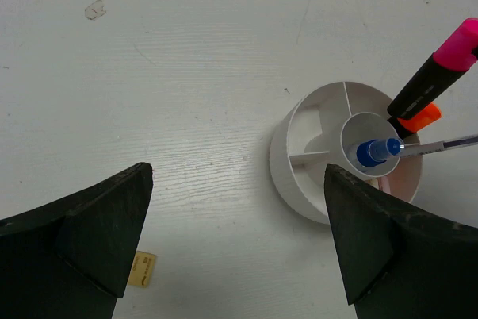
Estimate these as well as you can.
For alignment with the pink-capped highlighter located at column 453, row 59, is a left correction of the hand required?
Nope
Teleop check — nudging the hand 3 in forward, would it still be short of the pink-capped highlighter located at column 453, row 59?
Yep
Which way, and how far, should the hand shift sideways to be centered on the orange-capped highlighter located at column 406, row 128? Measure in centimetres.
Right 16.8 cm
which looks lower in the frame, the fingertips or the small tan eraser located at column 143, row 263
The small tan eraser located at column 143, row 263
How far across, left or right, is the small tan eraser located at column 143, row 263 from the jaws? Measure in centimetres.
Left 10.3 cm
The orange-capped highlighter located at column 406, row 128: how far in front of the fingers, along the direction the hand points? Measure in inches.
5.0 in
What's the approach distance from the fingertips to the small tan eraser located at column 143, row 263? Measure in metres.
0.018 m
